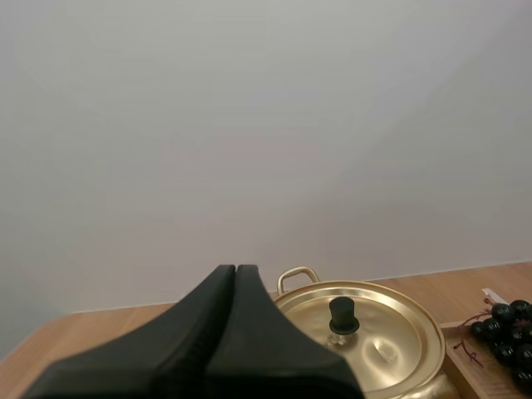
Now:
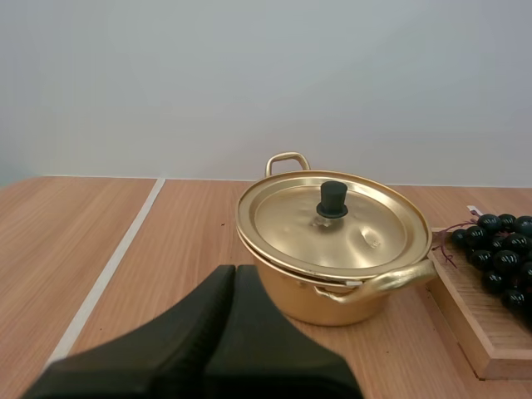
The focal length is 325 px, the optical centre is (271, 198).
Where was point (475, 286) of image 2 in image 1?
[508, 386]
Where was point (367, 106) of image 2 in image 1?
[363, 210]
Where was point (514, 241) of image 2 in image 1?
[531, 332]
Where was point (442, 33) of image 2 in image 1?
[414, 141]
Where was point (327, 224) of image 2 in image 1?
[341, 341]
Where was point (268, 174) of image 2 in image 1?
[281, 293]
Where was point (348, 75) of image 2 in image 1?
[340, 186]
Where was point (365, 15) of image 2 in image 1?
[344, 138]
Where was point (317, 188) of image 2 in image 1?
[328, 300]
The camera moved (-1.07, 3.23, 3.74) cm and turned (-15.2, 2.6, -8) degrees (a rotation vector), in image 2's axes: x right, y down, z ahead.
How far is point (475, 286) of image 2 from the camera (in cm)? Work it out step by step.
In image 1: (508, 386)
Lens distortion: small
With the camera's turn undone = (508, 386) rotated by (15.2, -2.6, 8) degrees = (443, 306)
Disparity in x = 443 - 475 = -32 px
Pixels from centre = 443 - 271 = 172 px
Depth = (focal length × move right - pixels from centre × move ahead) / disparity = (325 × (-1.07) - 172 × 3.74) / (-32) = (-347.75 - 643.28) / (-32) = -991.03 / (-32) = 31.0 cm
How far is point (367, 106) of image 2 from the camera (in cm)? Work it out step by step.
In image 1: (363, 210)
Lens distortion: small
With the camera's turn undone = (363, 210) rotated by (15.2, -2.6, 8) degrees = (352, 135)
Disparity in y = 135 - 106 = 29 px
Pixels from centre = 135 - 198 = -63 px
Depth = (focal length × move down - pixels from centre × move ahead) / disparity = (325 × 3.23 - (-63) × 3.74) / 29 = (1049.75 - (-235.62)) / 29 = 1285.37 / 29 = 44.3 cm
